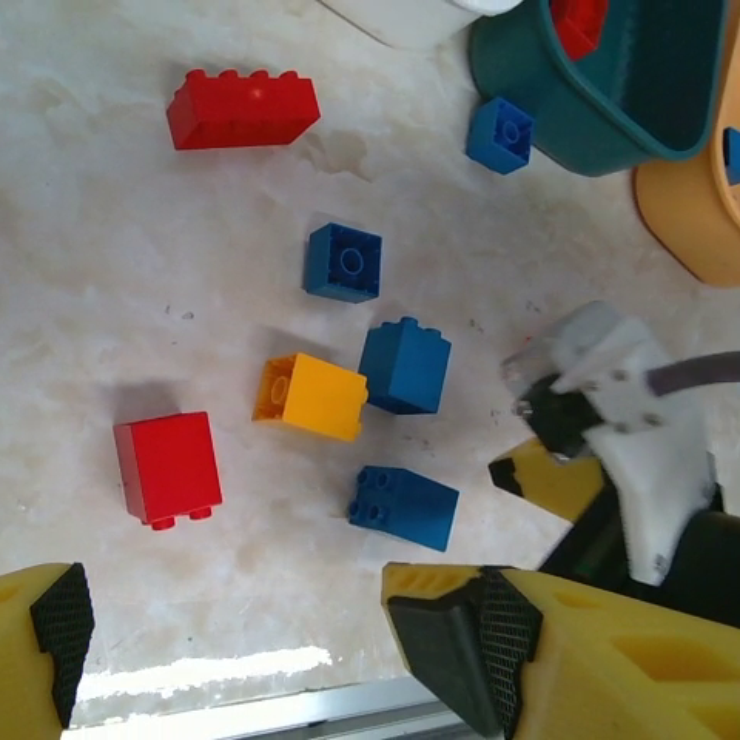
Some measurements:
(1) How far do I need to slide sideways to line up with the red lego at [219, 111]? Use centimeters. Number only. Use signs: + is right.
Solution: -3.0
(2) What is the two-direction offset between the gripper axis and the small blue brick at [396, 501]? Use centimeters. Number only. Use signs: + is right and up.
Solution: 5.2, -10.7
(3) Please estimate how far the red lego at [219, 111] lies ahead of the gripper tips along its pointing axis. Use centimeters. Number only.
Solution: 21.5
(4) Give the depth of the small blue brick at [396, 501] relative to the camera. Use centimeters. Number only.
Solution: 28.6
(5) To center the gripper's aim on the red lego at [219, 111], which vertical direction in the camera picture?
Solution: up
